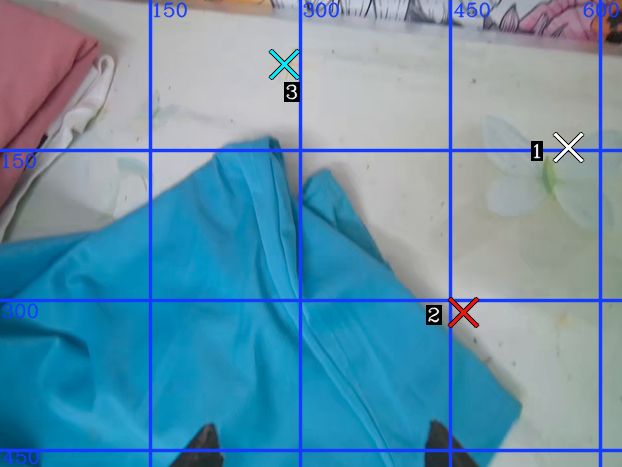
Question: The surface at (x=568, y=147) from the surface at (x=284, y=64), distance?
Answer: 26.6 cm

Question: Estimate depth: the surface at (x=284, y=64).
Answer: 34.3 cm

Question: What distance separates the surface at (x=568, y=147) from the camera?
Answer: 25.8 cm

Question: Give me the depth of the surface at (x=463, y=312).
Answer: 23.6 cm

